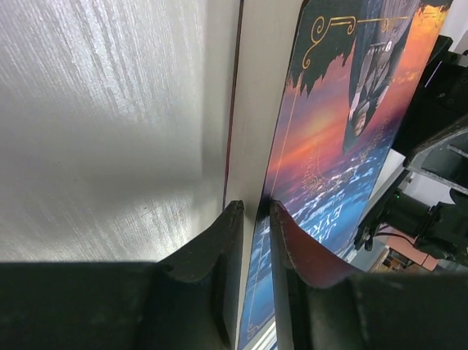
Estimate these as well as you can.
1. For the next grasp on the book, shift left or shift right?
right
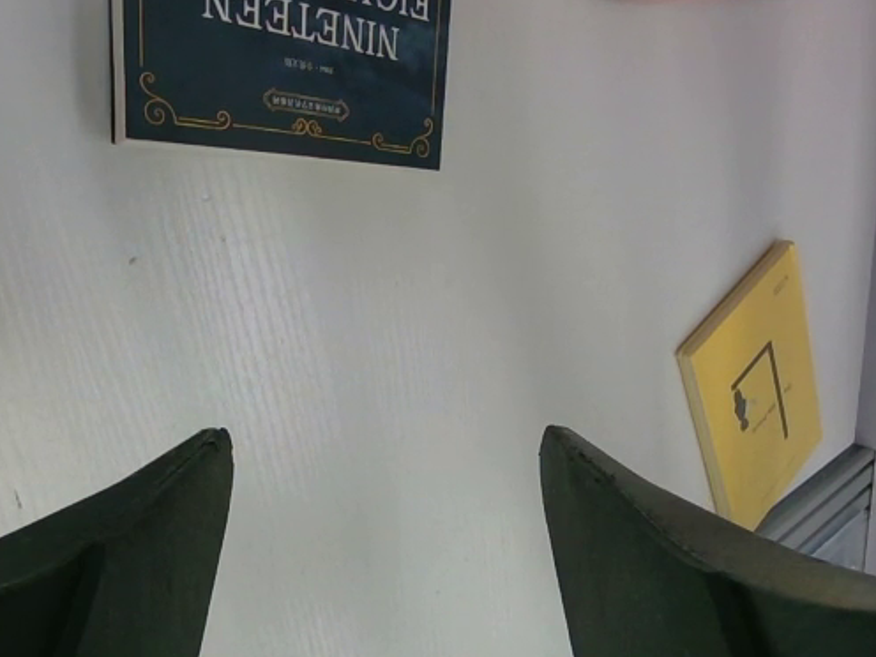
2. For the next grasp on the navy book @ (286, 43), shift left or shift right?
left
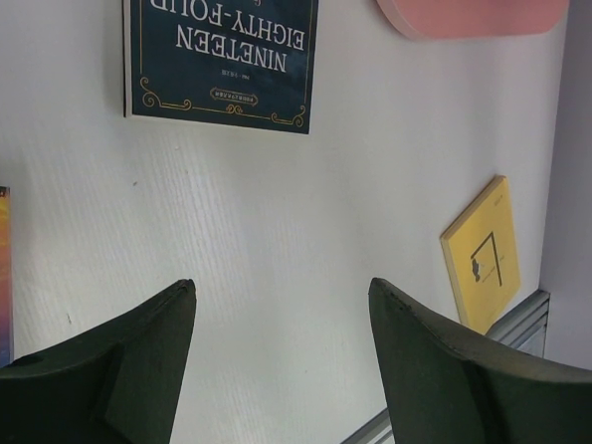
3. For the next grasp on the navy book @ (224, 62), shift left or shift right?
left
